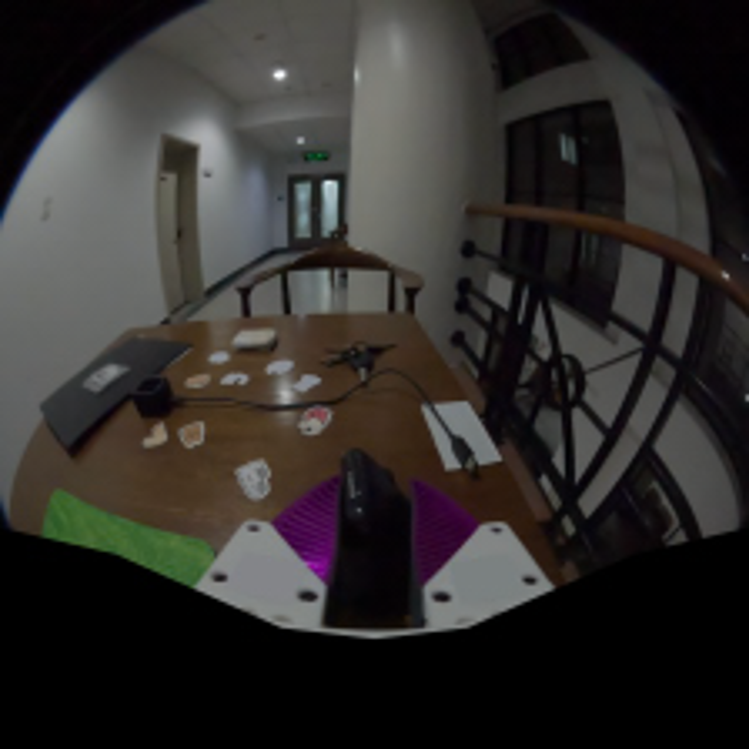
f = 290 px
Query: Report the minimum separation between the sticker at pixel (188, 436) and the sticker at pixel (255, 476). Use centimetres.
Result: ~6.2 cm
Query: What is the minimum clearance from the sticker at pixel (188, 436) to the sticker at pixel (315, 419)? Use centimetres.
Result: ~10.5 cm
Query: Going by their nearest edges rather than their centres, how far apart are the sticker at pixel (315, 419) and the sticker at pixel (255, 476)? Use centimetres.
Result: ~5.2 cm
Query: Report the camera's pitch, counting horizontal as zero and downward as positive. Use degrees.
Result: ~31 degrees
